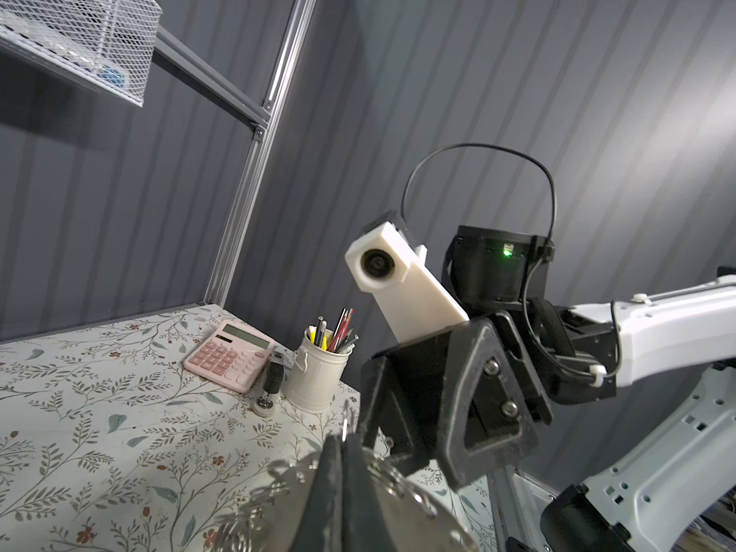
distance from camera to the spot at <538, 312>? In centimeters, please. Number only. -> 26.5
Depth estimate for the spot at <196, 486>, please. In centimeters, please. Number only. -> 33.5
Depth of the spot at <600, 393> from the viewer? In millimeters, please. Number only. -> 264
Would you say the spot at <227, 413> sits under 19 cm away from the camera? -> no
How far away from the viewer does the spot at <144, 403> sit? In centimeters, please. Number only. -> 40.3
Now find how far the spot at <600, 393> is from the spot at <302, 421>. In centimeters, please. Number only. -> 41.2
